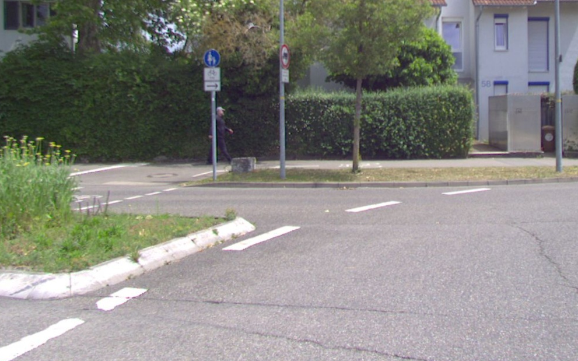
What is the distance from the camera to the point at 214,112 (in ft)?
59.5

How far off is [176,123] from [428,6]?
9346mm

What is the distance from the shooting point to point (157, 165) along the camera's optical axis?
62.9ft

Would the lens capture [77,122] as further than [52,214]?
Yes

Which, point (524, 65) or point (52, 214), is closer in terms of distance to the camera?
point (52, 214)

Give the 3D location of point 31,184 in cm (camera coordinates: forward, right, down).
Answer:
(814, -331, 2)

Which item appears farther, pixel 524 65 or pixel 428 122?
pixel 524 65

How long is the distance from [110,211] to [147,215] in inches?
27.6

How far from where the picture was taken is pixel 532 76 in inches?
926

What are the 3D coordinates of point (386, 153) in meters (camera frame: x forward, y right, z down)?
(18.90, 3.20, -0.87)

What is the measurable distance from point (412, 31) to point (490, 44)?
34.9 feet

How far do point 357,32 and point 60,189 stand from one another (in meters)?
8.27

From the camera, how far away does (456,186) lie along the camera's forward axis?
13291 millimetres

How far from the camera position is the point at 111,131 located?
19.3m

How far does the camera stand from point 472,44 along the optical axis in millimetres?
22995

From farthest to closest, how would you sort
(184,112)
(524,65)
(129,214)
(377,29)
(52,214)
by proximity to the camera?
1. (524,65)
2. (184,112)
3. (377,29)
4. (129,214)
5. (52,214)

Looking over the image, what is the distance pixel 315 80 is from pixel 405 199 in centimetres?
1342

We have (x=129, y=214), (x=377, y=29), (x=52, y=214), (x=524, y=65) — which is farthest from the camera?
(x=524, y=65)

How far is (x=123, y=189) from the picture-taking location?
555 inches

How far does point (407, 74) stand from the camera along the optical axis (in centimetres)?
1899

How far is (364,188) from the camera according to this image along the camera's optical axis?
43.4 ft

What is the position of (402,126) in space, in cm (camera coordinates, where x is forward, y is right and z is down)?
(1856, 370, -169)

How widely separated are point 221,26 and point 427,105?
698 cm
